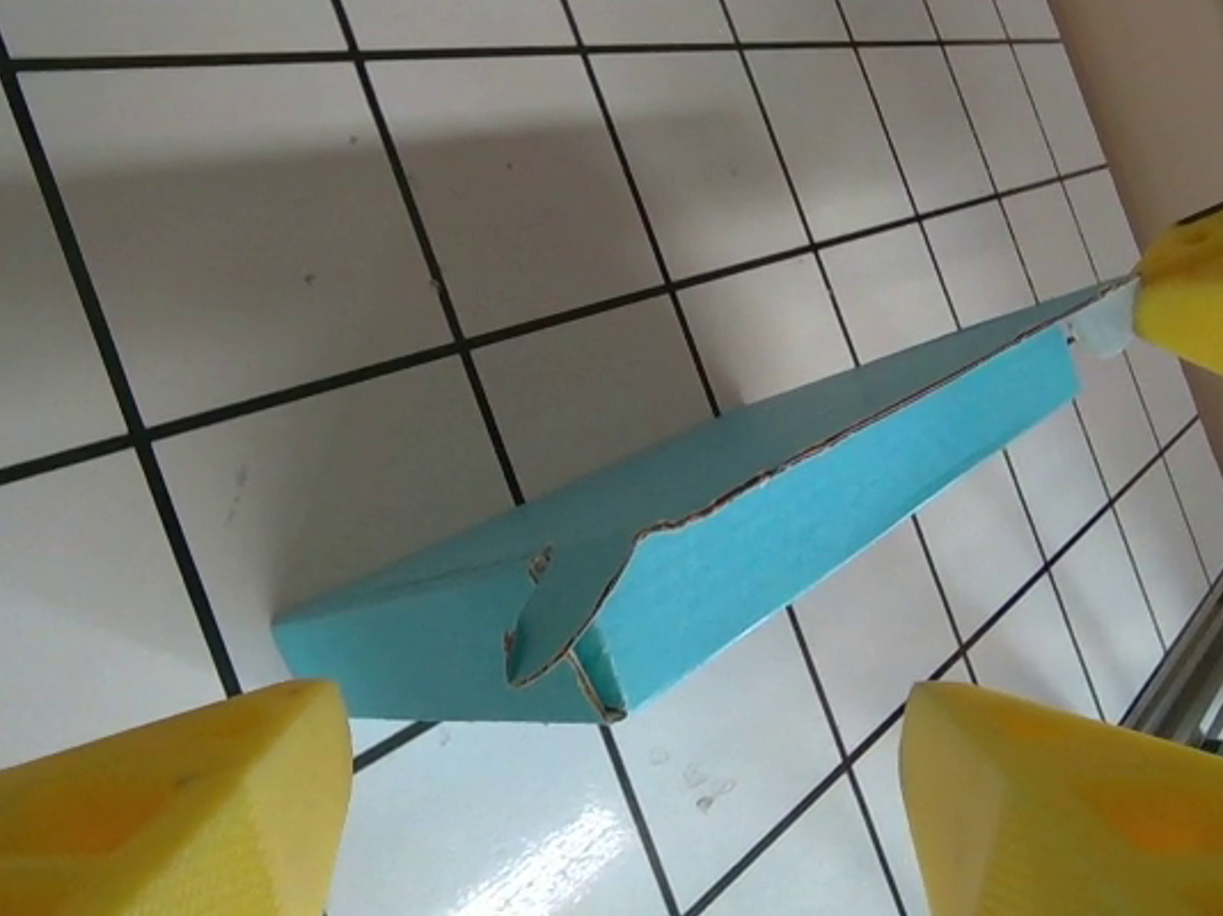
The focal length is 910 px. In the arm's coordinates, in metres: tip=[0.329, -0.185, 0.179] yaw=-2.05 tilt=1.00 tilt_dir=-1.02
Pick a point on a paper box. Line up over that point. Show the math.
Paper box: pixel (576, 605)
Going straight down, the gripper lands at: (184, 715)
Error right in the picture ≈ 0.017 m
Error up in the picture ≈ 0.015 m
Picture right, in the arm's axes = (cos(yaw), sin(yaw)) = (cos(-2.05), sin(-2.05)) = (-0.461, -0.887)
Picture up, in the arm's axes = (-sin(yaw), cos(yaw)) = (0.887, -0.461)
Move = error right * picture right + error up * picture up = 0.017 * (-0.461, -0.887) + 0.015 * (0.887, -0.461) = (0.005, -0.022) m
Target = tip + move = (0.329, -0.185) + (0.005, -0.022) = (0.334, -0.207) m
Distance to move = sqrt(0.005^2 + (-0.022)^2) = 0.023 m
Lined up before moving (within 0.02 m)? 0.023 >= 0.02, so no
